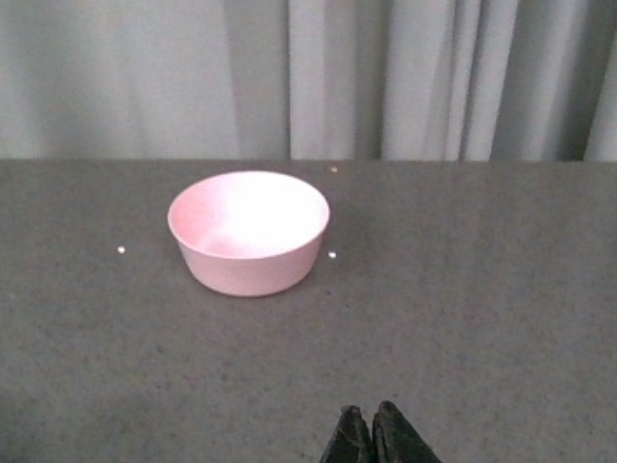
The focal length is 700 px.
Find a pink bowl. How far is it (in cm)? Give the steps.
Position in the image: (247, 228)
Edges: (173, 234), (322, 234)
Size in the image = 322 − 173 = 149 px
Real size ≈ 11.2 cm
Distance from the camera = focal length × real size ÷ size in the image = 700 × 11.2 ÷ 149 = 52.6 cm
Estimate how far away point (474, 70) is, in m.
0.632
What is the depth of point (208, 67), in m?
0.632
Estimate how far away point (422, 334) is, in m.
0.481
